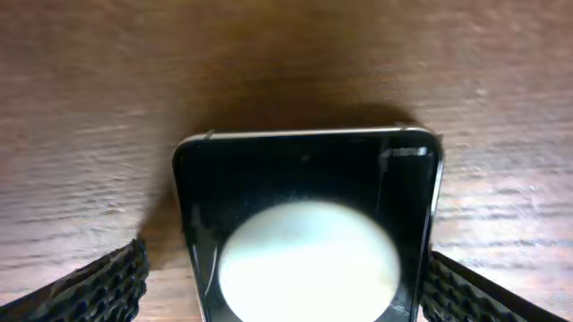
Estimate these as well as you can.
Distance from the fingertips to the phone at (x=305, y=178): three centimetres.
